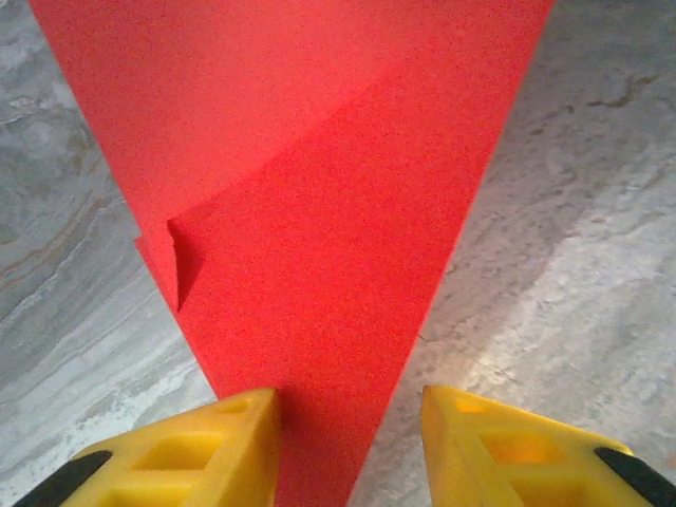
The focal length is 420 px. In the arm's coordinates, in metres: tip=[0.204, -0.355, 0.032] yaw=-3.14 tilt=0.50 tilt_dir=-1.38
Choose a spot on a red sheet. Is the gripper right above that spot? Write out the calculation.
Red sheet: at (297, 147)
Where the gripper would land: (351, 400)
Error right in the picture ~ -0.013 m
Error up in the picture ~ 0.061 m
Picture right, in the arm's axes = (cos(yaw), sin(yaw)) = (cos(-3.14), sin(-3.14)) = (-1.000, -0.002)
Picture up, in the arm's axes = (-sin(yaw), cos(yaw)) = (0.002, -1.000)
Move = error right * picture right + error up * picture up = -0.013 * (-1.000, -0.002) + 0.061 * (0.002, -1.000) = (0.013, -0.061) m
New position = tip + move = (0.204, -0.355) + (0.013, -0.061) = (0.217, -0.416) m
Length of the move = sqrt(0.013**2 + (-0.061)**2) = 0.062 m
Lined up (within 0.02 m)? 0.062 >= 0.02, so no
